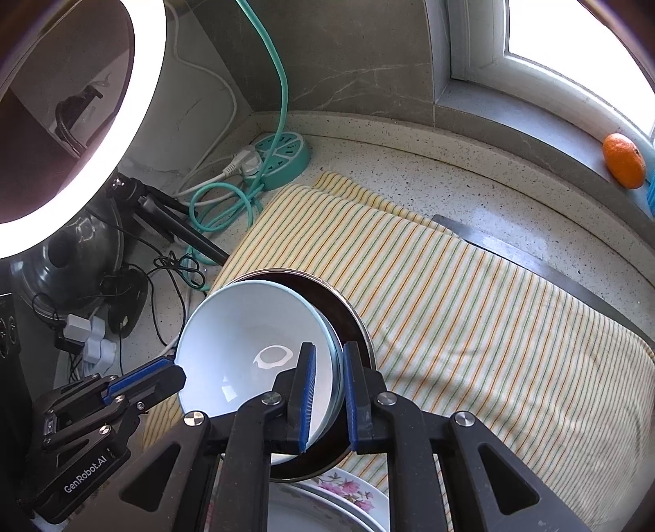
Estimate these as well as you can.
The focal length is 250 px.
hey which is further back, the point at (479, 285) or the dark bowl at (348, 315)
The point at (479, 285) is deeper.
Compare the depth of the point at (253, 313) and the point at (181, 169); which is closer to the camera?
That would be the point at (253, 313).
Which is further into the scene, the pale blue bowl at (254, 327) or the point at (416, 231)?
The point at (416, 231) sits farther back.
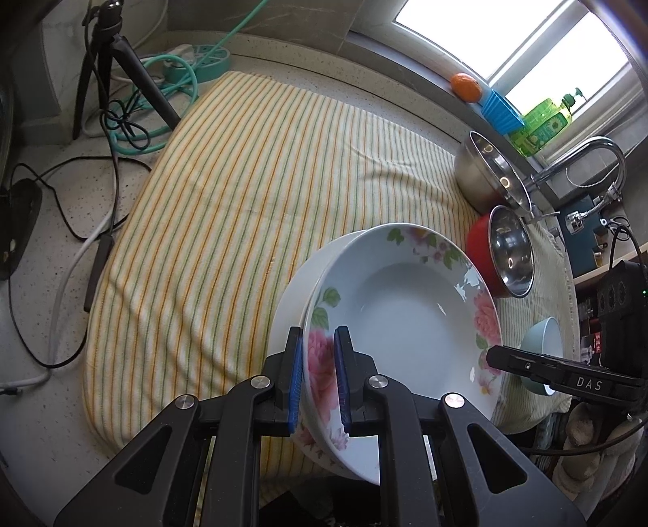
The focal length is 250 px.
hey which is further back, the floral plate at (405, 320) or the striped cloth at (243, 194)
The striped cloth is deeper.
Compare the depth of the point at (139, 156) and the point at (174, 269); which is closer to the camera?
That would be the point at (174, 269).
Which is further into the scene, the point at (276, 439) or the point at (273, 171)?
The point at (273, 171) sits farther back.
